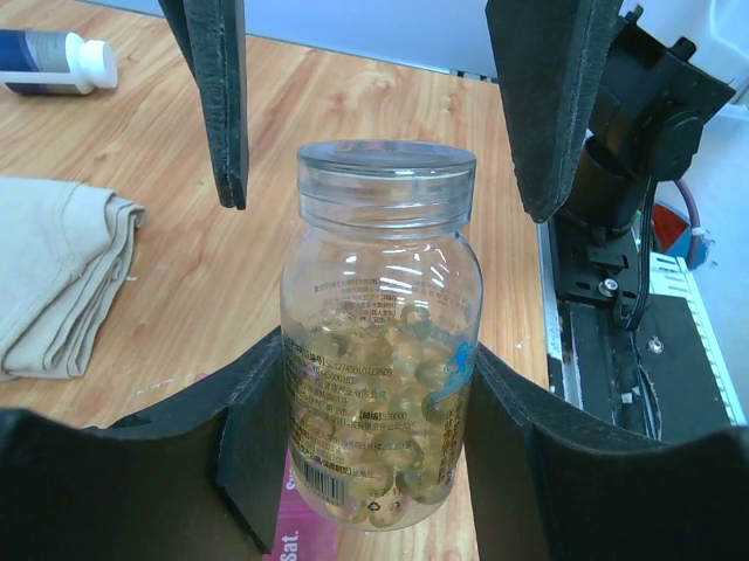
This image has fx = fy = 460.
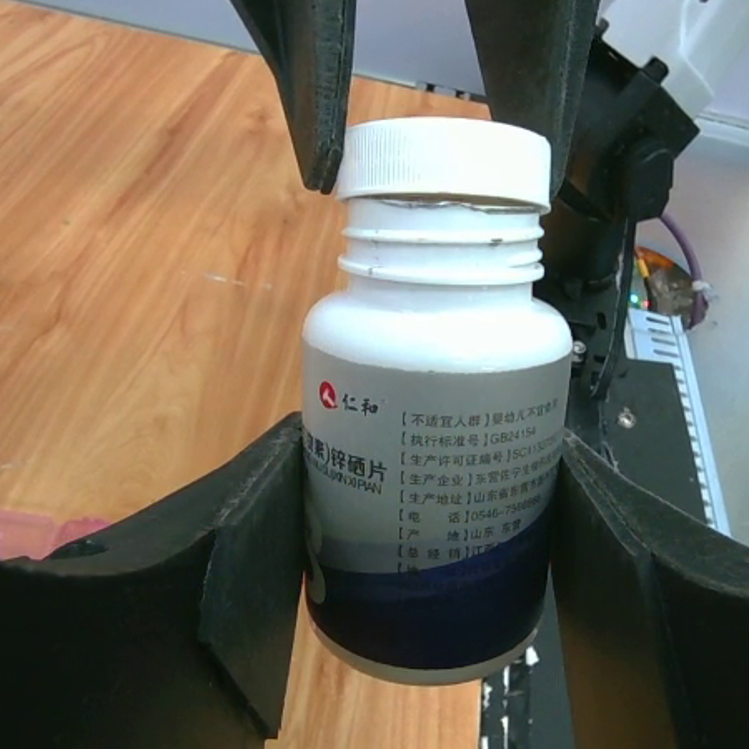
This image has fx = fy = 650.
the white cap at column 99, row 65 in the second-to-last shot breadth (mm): 32
